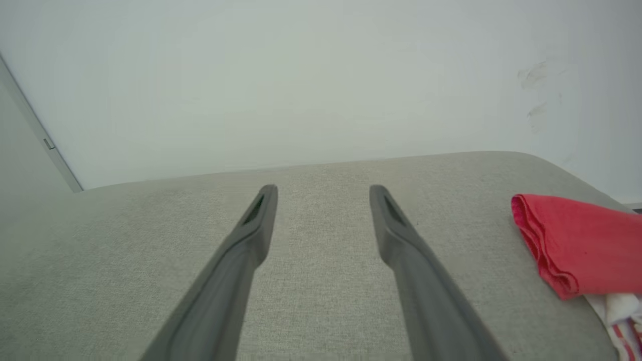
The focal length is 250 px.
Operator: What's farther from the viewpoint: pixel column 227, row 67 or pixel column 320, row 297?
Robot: Pixel column 227, row 67
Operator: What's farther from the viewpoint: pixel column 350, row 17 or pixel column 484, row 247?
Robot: Pixel column 350, row 17
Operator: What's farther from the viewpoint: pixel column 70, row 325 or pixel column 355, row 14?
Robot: Pixel column 355, row 14
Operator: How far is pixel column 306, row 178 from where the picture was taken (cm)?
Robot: Approx. 46.2 cm
